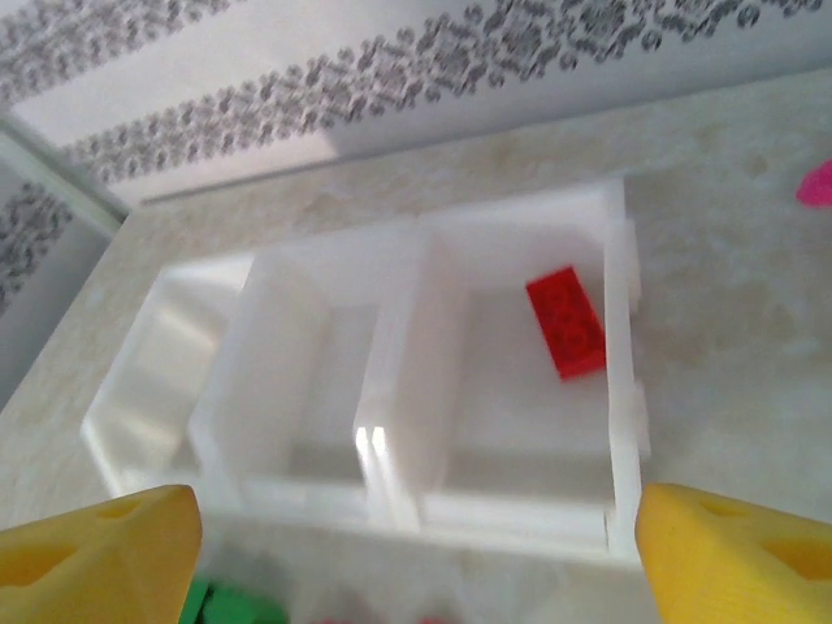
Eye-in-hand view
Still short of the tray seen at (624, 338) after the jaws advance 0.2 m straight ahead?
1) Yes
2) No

2

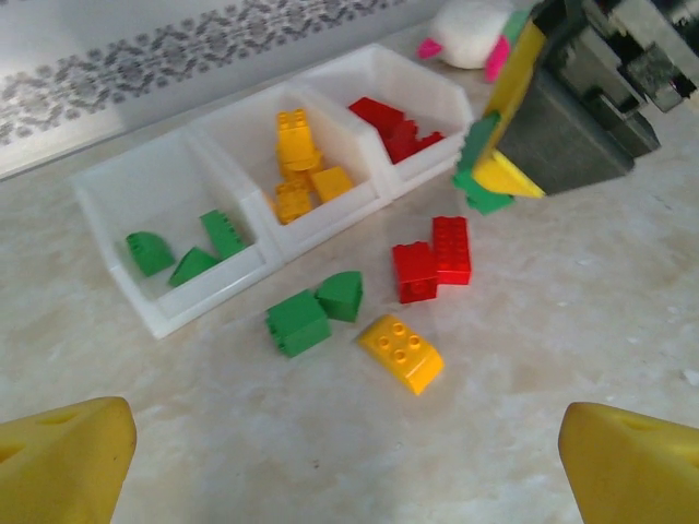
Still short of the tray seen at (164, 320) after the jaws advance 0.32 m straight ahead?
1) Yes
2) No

2

